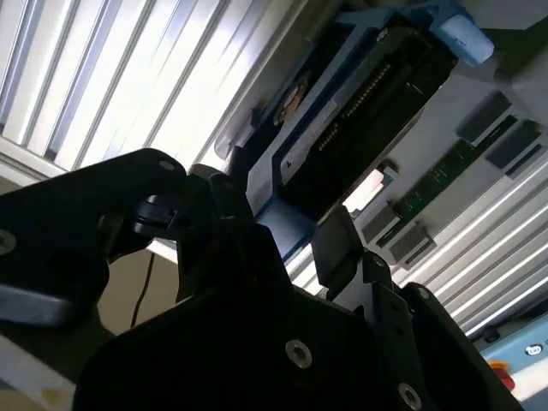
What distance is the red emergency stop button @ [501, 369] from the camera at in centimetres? 35.7 cm
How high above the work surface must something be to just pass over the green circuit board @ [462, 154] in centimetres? 2.7 cm
